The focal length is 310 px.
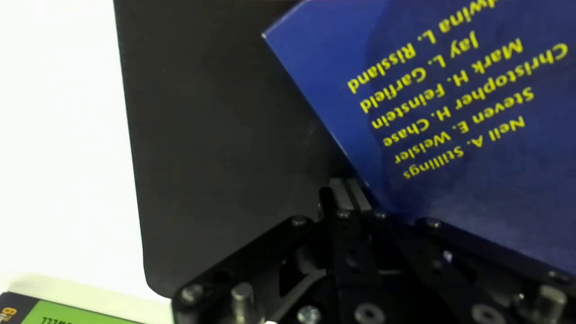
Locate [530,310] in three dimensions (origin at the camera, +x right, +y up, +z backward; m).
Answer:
(0.071, -0.043, -0.088)

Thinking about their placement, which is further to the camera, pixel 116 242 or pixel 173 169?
pixel 116 242

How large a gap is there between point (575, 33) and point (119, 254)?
0.882ft

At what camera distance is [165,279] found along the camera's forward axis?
23.1 cm

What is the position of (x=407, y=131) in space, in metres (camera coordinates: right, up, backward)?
(0.051, 0.012, -0.125)

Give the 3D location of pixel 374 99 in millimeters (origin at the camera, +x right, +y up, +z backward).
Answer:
(36, 25, -122)

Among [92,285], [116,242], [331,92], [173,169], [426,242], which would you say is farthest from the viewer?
[92,285]

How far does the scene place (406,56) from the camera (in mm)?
112

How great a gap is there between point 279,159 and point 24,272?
233 millimetres

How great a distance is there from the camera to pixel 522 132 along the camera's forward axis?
117mm

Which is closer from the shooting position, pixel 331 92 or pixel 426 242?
pixel 426 242

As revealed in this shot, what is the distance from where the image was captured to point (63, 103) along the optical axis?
0.16 m

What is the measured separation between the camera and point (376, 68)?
116 mm

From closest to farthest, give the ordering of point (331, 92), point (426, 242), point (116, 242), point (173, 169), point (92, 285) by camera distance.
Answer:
point (426, 242)
point (331, 92)
point (173, 169)
point (116, 242)
point (92, 285)

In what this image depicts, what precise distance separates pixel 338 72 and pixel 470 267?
0.08 m

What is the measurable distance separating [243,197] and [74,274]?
164mm

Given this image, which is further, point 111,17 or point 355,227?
point 111,17

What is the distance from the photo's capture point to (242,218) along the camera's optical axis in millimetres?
192

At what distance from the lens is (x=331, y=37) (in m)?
0.11

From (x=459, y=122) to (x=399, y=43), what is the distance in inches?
1.54

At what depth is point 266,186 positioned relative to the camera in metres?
0.18

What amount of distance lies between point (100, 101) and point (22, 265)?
0.17 metres

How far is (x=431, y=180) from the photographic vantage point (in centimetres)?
13.3
